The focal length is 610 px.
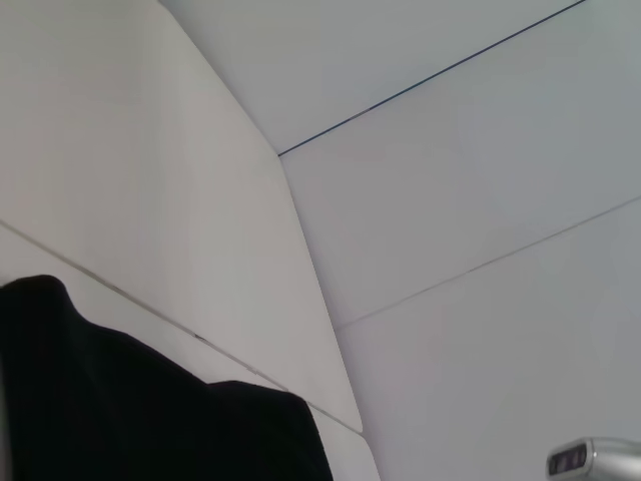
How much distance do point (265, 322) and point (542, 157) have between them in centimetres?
53.3

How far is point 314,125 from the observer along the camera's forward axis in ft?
3.74

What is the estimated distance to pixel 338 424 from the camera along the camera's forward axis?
79.3 centimetres

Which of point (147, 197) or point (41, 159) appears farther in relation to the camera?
point (147, 197)

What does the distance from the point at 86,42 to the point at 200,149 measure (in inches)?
7.93

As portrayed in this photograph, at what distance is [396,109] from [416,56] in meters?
0.10

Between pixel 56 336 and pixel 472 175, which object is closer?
pixel 56 336

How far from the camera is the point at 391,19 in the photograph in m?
1.00

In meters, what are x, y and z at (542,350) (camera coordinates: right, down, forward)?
(0.314, 0.146, 0.844)

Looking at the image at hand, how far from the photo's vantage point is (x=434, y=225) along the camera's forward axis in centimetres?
98.6

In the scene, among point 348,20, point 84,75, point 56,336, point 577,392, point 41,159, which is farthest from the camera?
point 348,20

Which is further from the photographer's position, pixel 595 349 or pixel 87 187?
pixel 595 349

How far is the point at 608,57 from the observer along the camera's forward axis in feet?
3.20

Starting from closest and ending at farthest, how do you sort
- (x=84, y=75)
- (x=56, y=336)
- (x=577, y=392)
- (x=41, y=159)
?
1. (x=56, y=336)
2. (x=41, y=159)
3. (x=84, y=75)
4. (x=577, y=392)

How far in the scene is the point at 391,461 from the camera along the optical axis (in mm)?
874

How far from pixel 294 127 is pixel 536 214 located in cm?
45.8

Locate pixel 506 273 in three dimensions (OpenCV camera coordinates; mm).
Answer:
(285, 43, 907)

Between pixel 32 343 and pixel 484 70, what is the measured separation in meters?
0.93

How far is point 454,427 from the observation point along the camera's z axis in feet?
2.80

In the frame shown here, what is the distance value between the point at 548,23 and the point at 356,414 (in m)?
0.72

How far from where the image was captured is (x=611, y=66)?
3.172 feet

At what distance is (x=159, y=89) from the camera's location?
27.74 inches

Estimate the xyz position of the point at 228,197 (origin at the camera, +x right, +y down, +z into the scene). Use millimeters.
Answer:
(-107, -58, 769)
